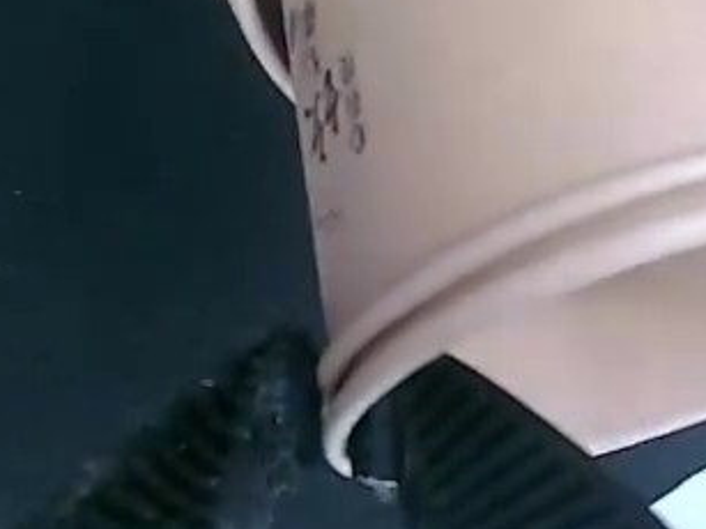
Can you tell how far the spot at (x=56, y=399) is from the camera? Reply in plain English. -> It's 33 cm away.
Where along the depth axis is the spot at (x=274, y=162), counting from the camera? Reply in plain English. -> Roughly 30 cm.
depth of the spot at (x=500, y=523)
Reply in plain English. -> Roughly 10 cm.
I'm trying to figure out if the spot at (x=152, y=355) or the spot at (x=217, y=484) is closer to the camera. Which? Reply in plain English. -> The spot at (x=217, y=484) is nearer.
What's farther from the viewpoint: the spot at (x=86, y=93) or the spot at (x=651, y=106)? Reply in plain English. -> The spot at (x=86, y=93) sits farther back.
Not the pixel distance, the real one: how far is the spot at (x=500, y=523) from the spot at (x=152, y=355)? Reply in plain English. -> Looks like 25 cm.
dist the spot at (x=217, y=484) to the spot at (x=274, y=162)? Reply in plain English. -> Close to 20 cm.
